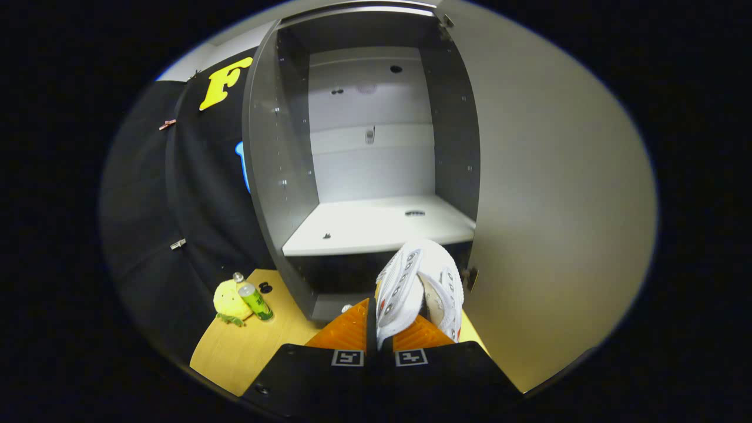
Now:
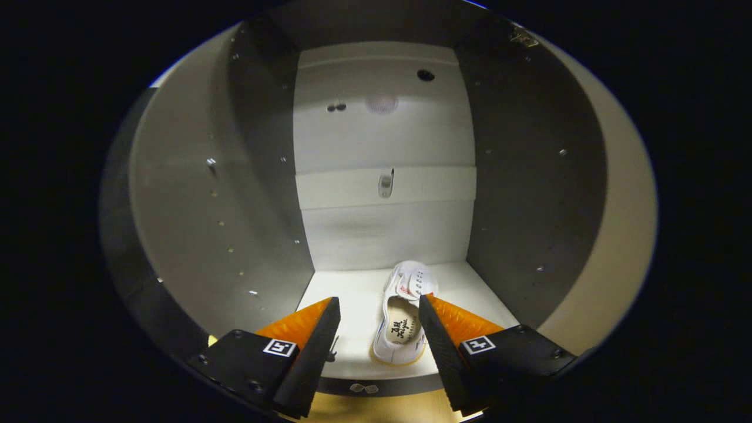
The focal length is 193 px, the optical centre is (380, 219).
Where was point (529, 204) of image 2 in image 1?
[457, 134]
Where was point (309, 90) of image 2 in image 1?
[319, 81]
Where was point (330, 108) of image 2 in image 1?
[333, 92]
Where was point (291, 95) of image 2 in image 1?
[307, 84]
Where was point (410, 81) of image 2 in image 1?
[385, 73]
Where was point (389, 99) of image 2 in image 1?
[371, 85]
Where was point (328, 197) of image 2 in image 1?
[332, 146]
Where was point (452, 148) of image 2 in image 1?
[414, 113]
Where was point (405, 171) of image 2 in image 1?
[383, 127]
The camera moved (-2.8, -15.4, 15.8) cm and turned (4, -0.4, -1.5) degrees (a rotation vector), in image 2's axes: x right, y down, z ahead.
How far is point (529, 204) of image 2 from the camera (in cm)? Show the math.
Match in image 1: (457, 134)
Lens distortion: too large to triangulate
Estimated depth: about 20.1 cm
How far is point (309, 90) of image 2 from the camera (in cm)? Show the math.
Match in image 1: (319, 81)
Lens distortion: too large to triangulate
Estimated depth: about 27.1 cm
